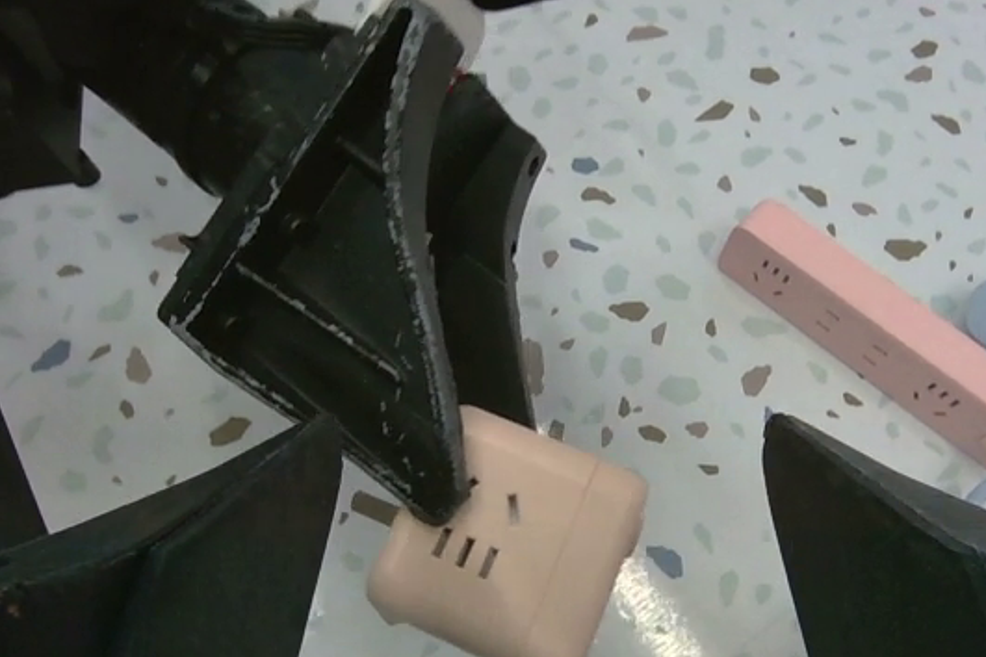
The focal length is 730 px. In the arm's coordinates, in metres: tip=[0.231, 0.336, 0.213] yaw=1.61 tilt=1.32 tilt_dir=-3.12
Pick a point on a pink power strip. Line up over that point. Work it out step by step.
Pink power strip: at (907, 351)
Going straight down, the gripper lands at: (544, 479)
Error right in the image ≈ 0.174 m
Error up in the image ≈ 0.094 m
Image right, in the arm's axes = (cos(yaw), sin(yaw)) = (cos(1.61), sin(1.61)) = (-0.039, 0.999)
Image up, in the arm's axes = (-sin(yaw), cos(yaw)) = (-0.999, -0.039)
Move = error right × image right + error up × image up = 0.174 × (-0.039, 0.999) + 0.094 × (-0.999, -0.039) = (-0.101, 0.170) m
Goal = tip + move = (0.231, 0.336) + (-0.101, 0.170) = (0.130, 0.506) m
Distance to move = √((-0.101)² + 0.170²) = 0.198 m
Lined up already (within 0.02 m)? 0.198 ≥ 0.02, so no
